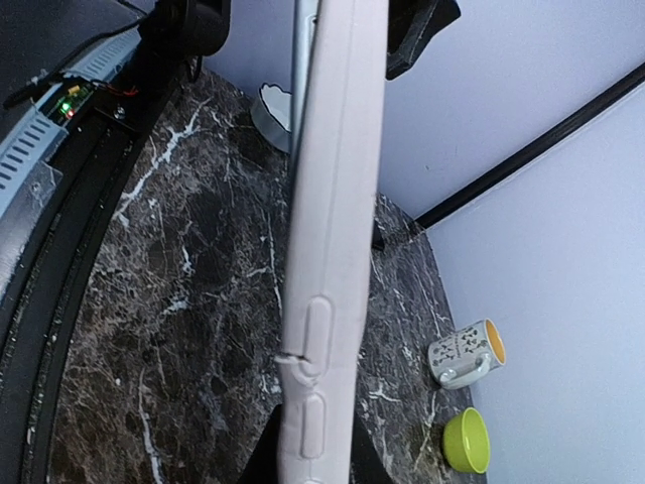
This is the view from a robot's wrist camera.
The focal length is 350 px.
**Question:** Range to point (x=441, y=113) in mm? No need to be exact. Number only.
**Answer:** 689

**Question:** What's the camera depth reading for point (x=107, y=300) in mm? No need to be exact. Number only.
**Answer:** 237

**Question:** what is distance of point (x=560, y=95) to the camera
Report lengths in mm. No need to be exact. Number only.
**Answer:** 641

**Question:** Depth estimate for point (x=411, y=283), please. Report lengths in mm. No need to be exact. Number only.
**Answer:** 663

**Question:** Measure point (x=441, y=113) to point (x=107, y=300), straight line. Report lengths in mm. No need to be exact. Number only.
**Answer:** 716

